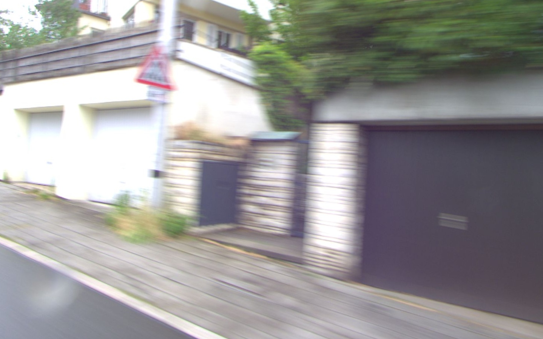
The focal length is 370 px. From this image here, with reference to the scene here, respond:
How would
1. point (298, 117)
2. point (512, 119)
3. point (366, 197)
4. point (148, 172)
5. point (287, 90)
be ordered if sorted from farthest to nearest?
point (298, 117), point (287, 90), point (148, 172), point (366, 197), point (512, 119)

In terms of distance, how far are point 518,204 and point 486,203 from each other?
1.06 feet

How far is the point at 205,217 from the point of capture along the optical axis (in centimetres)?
668

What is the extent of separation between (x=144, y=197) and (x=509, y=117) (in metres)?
5.80

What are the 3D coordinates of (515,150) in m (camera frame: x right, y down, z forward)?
(2.88, -0.22, 4.41)

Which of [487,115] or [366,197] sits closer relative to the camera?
[487,115]

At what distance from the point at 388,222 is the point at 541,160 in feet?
6.20

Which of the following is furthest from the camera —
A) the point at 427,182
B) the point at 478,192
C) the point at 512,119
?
the point at 427,182

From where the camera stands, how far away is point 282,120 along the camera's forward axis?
1006cm

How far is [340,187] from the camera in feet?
16.7

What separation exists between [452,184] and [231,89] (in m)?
5.12

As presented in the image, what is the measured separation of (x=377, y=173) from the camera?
522 centimetres

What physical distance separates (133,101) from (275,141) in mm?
3080

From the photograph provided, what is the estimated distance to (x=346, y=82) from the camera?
5.02m

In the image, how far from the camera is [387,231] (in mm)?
5153

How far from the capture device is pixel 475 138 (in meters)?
4.65

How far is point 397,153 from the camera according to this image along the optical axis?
5.14 meters

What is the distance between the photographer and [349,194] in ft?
16.8

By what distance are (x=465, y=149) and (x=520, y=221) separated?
1.00 meters

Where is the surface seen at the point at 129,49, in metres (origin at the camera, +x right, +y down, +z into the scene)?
(-3.09, -2.52, 8.06)

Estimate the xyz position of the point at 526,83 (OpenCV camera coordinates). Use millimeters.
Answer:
(2764, -896, 4033)

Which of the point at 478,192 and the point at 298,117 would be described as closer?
the point at 478,192

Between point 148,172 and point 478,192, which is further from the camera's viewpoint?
point 148,172
